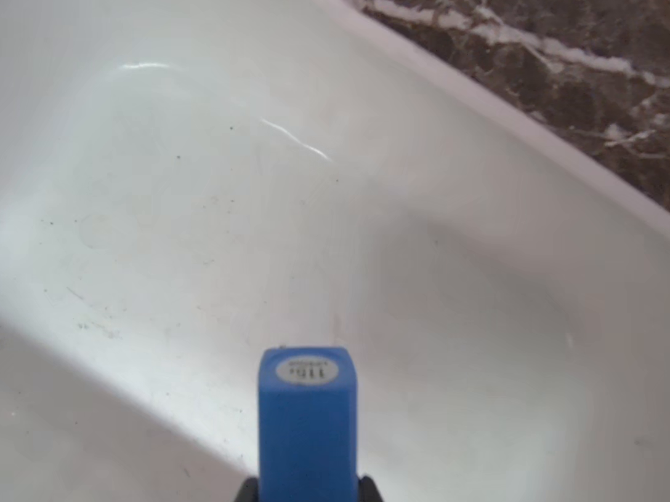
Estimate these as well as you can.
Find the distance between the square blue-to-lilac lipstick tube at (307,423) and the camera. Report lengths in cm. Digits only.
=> 7.9
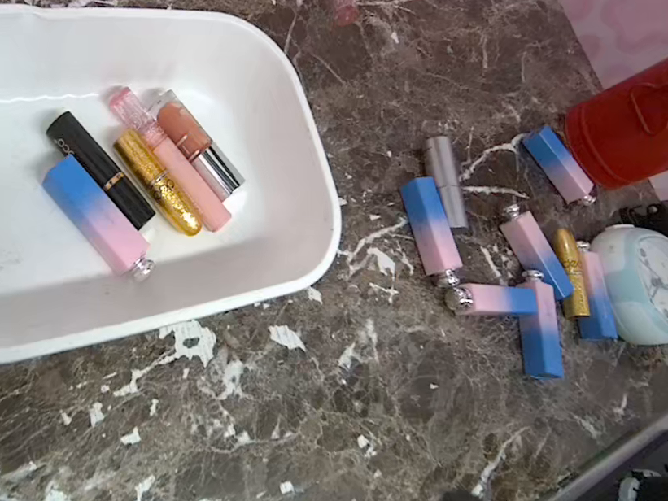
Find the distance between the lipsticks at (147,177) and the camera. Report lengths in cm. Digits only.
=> 31.6
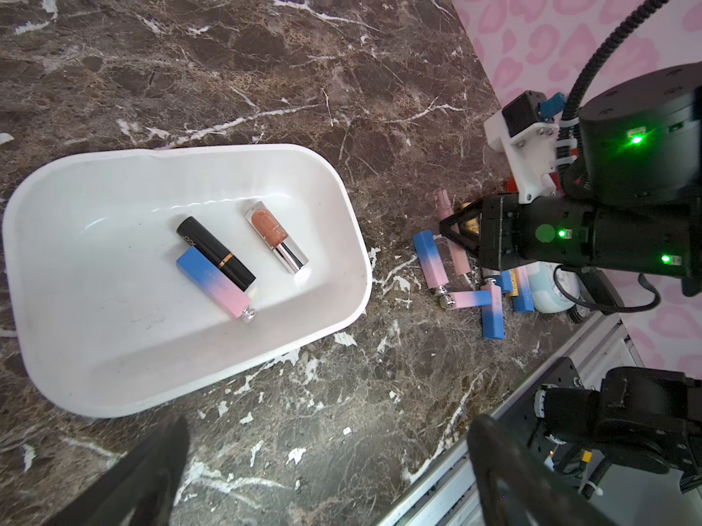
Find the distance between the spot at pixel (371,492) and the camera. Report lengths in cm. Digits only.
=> 29.3
